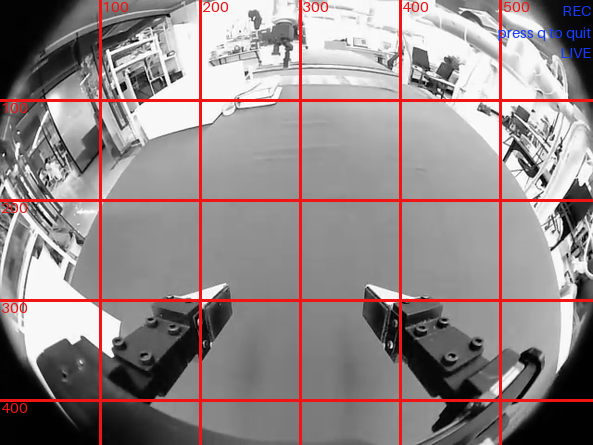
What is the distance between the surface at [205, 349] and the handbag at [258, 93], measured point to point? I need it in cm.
85.5 cm
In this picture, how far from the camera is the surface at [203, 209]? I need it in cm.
31.7 cm
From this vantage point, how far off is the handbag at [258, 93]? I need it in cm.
67.8 cm
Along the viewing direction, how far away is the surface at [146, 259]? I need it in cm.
26.2 cm
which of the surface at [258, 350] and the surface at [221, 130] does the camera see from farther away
The surface at [221, 130]
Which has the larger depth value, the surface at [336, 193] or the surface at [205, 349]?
The surface at [336, 193]
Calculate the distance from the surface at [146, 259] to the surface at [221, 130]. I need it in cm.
40.2 cm
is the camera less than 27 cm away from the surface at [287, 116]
No
